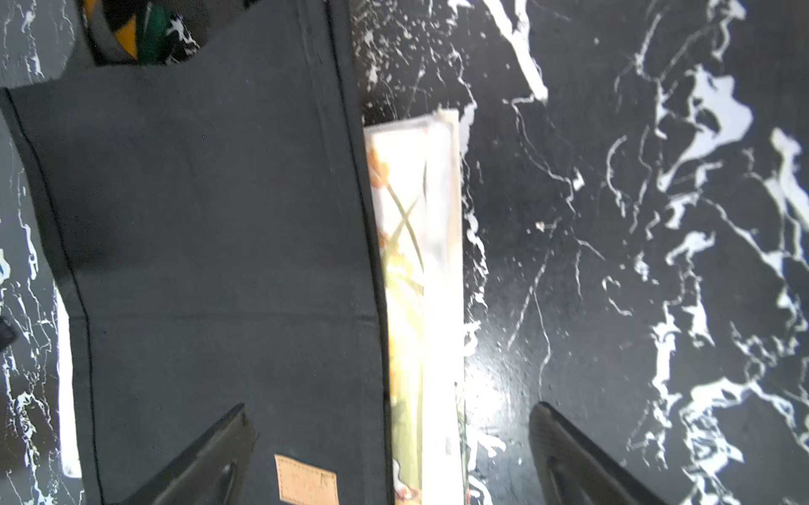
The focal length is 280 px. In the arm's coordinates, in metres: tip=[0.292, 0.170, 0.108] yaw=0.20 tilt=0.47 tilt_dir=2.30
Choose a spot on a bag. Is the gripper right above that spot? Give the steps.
Bag: pixel (198, 172)
Spot straight below the gripper: (430, 329)
Gap right in the picture ~ -0.148 m
Gap up in the picture ~ 0.096 m
Picture right, in the arm's axes = (cos(yaw), sin(yaw)) = (cos(0.20), sin(0.20)) = (0.980, 0.199)
Picture up, in the arm's axes = (-sin(yaw), cos(yaw)) = (-0.199, 0.980)
Move = gap right * picture right + gap up * picture up = -0.148 * (0.980, 0.199) + 0.096 * (-0.199, 0.980) = (-0.164, 0.065) m
Target = tip + move = (0.292, 0.170) + (-0.164, 0.065) = (0.128, 0.235) m
Distance to move = sqrt((-0.164)**2 + 0.065**2) = 0.176 m
Lined up (within 0.02 m)? 0.176 >= 0.02, so no
